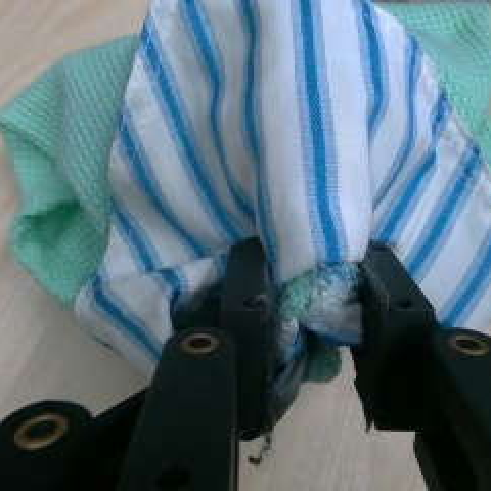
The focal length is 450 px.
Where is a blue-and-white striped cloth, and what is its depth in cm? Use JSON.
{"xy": [293, 142], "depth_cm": 8.8}
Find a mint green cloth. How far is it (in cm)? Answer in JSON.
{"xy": [58, 121], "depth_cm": 13.9}
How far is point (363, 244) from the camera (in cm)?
9.1
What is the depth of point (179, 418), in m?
0.056
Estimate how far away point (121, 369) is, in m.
0.150
